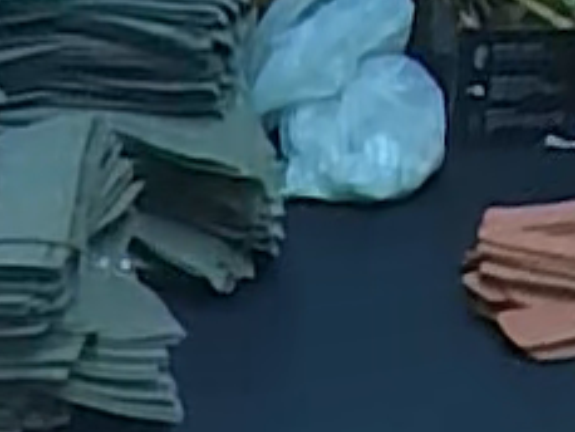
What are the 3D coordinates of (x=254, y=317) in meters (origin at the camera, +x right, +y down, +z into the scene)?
(-0.023, 0.073, 1.031)

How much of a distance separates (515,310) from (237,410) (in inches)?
8.01

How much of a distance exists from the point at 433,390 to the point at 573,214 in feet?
0.53

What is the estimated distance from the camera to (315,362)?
1003 mm

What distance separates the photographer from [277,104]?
3.726ft

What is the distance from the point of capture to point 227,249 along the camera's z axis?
3.397ft

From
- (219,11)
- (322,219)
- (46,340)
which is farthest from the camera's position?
(322,219)

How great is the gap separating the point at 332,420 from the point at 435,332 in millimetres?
96

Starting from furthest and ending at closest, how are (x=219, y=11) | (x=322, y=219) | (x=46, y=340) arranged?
(x=322, y=219) → (x=219, y=11) → (x=46, y=340)

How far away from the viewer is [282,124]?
1156mm

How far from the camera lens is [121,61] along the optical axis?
3.344 feet

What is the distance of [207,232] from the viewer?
1020 mm

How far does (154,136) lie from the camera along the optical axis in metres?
1.01

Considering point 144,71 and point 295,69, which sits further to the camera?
point 295,69

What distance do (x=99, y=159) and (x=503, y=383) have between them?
12.49 inches

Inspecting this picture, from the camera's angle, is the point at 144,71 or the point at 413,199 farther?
the point at 413,199

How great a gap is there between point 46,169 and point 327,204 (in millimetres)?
293

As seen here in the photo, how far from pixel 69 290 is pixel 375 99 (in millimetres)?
383

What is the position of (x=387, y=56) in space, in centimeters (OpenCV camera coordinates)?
(8.1, -12.9, 116.7)

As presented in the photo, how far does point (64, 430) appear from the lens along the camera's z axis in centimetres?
88.6

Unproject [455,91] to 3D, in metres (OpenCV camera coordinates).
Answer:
(0.136, -0.100, 1.167)

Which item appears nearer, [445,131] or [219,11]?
[219,11]

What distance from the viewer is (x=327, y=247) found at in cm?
107.7
